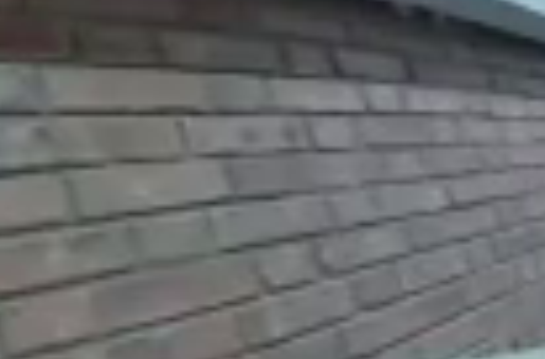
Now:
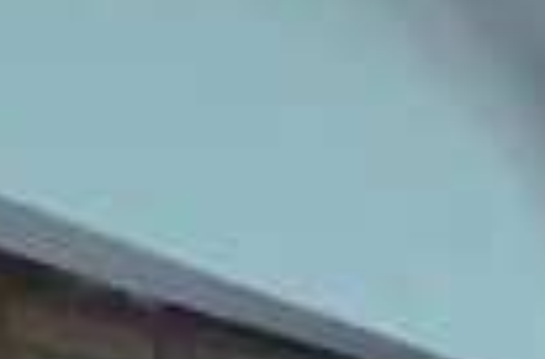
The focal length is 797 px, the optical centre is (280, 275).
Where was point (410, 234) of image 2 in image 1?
out of view
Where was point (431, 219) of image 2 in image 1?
out of view
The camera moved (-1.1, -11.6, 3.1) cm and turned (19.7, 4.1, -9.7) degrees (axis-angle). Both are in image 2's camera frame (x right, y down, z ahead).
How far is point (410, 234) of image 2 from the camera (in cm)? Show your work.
Same point in image 1: out of view, so can't triangulate
Estimated depth ≈ 154.3 cm
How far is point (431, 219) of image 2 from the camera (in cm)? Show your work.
Same point in image 1: out of view, so can't triangulate
Estimated depth ≈ 167.3 cm
